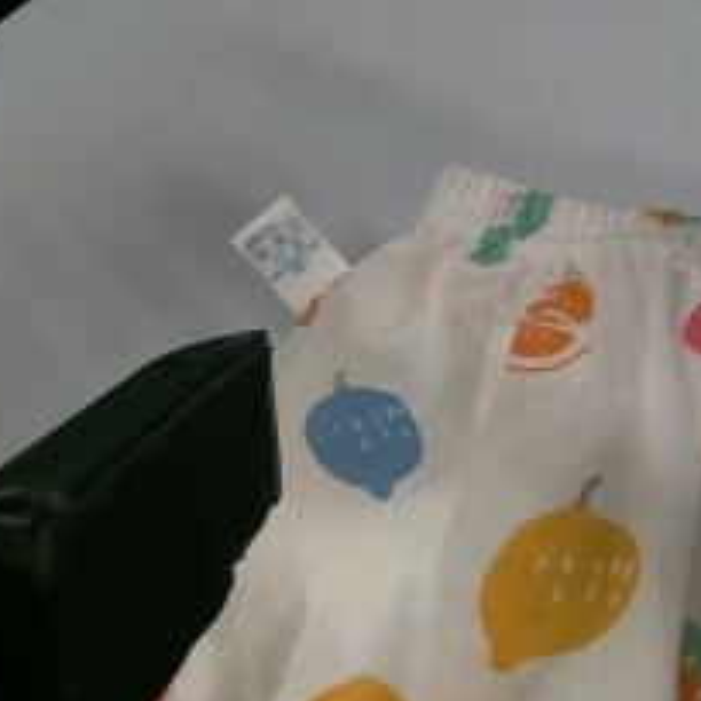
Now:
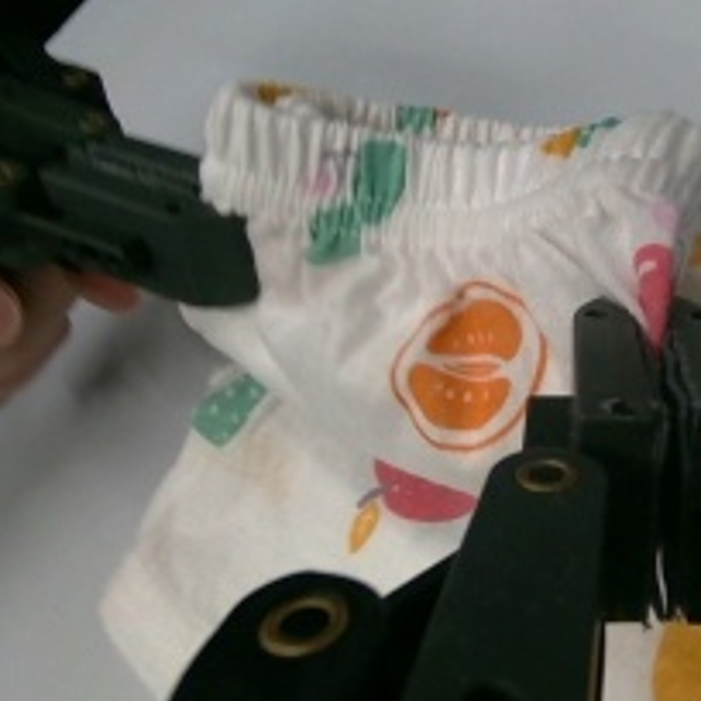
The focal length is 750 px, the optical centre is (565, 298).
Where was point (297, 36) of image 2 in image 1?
[110, 269]
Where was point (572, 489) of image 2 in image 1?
on the gripper
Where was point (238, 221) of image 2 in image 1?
moved
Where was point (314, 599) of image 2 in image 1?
on the gripper
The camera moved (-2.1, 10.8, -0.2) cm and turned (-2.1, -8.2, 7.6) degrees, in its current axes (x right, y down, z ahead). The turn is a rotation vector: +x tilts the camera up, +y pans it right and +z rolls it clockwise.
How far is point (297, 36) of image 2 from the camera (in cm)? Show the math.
Match in image 1: (110, 269)
Lens distortion: small
Corrected for the turn = (110, 269) rotated by (2.1, 8.2, -7.6) degrees = (244, 294)
Shift in y = 294 - 36 = 258 px
Pixels from centre = 294 - 298 = -4 px
Depth = (focal length * move down - pixels from centre * move ahead) / shift = (750 * 10.8 - (-4) * (-0.2)) / 258 = (8100 - 0.8) / 258 = 8099.2 / 258 = 31.4 cm
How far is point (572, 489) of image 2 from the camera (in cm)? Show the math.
Match in image 1: it moves with the camera, so can't triangulate
Depth: about 6.6 cm
